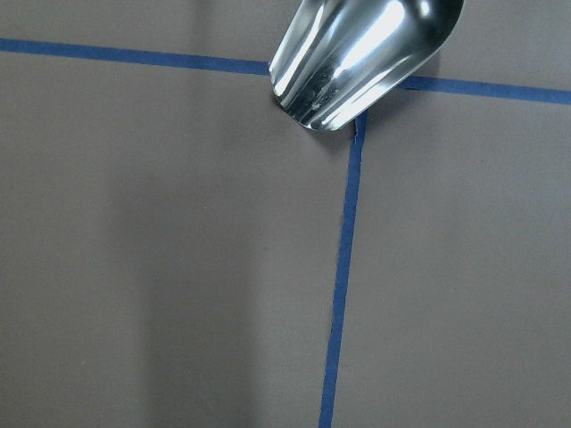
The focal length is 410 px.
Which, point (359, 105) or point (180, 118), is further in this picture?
point (180, 118)

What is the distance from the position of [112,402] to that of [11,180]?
0.656ft

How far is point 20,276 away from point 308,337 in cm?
24.0

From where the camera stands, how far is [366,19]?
0.953 ft

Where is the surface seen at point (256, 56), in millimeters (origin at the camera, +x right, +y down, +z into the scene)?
(-23, -120, 318)

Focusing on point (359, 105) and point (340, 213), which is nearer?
point (359, 105)

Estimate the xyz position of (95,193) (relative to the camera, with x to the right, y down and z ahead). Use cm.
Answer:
(-15.3, -1.5, 33.0)

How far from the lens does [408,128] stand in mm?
318

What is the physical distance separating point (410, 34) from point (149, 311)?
0.949ft

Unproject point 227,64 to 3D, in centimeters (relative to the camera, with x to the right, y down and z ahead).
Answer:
(-4.6, -11.5, 31.9)

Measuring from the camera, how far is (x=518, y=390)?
13.00 inches

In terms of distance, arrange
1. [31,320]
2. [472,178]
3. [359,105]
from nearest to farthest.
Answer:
[359,105], [472,178], [31,320]

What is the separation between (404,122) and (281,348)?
20.4 cm

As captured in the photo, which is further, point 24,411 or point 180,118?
point 24,411

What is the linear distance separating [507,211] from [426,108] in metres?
0.102

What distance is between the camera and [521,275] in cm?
32.4

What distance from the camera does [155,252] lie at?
1.090 ft

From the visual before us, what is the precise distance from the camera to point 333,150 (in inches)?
12.64

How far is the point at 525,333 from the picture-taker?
0.327 meters

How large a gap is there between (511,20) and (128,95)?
11.74 inches

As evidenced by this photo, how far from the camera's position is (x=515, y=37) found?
1.018 feet

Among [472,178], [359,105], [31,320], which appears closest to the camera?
[359,105]

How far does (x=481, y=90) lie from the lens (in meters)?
0.314
